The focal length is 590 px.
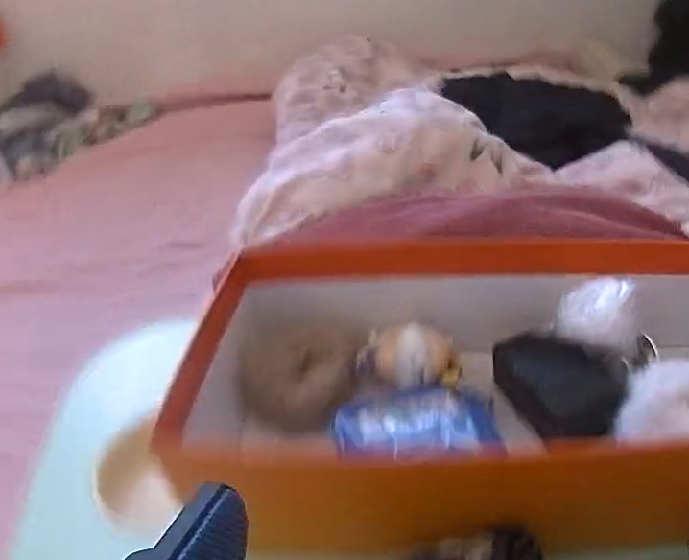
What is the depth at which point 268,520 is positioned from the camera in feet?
0.661

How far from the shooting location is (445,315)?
283 millimetres

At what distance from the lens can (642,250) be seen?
0.255 metres

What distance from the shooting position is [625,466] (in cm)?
16.6

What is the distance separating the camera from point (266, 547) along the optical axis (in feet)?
0.698

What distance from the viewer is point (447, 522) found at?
0.625 feet

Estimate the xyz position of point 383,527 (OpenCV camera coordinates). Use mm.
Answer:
(12, 87, 196)

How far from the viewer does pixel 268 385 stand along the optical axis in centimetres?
26.7

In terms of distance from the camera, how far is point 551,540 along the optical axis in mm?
193

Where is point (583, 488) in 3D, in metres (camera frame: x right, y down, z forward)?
(0.077, 0.068, 0.174)

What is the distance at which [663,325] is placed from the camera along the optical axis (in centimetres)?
26.9
